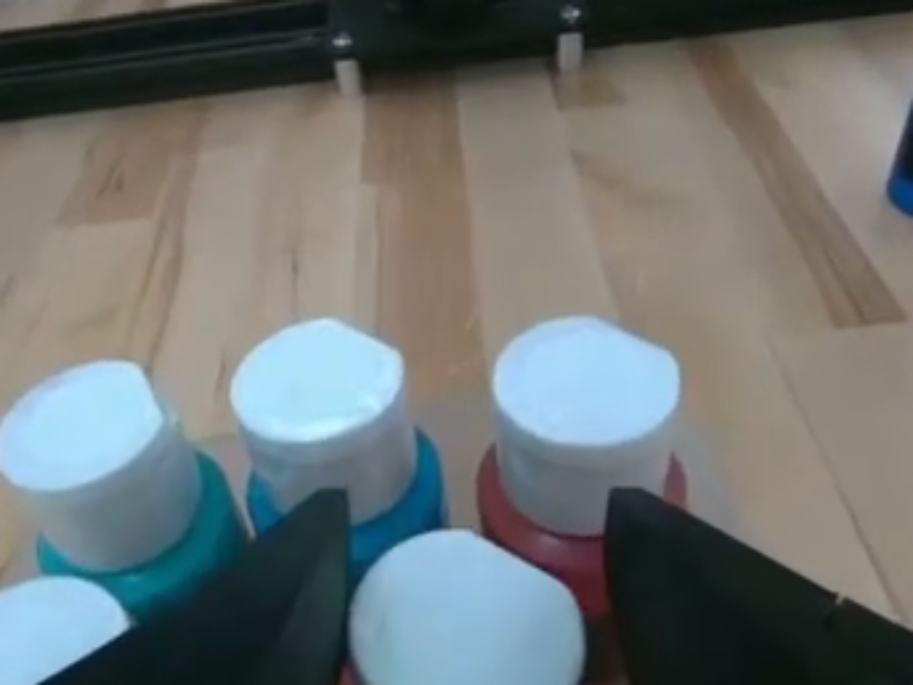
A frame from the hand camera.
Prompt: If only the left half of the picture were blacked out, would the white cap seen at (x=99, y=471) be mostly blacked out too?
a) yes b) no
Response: a) yes

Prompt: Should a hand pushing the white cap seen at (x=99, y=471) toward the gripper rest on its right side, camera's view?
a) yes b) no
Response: b) no

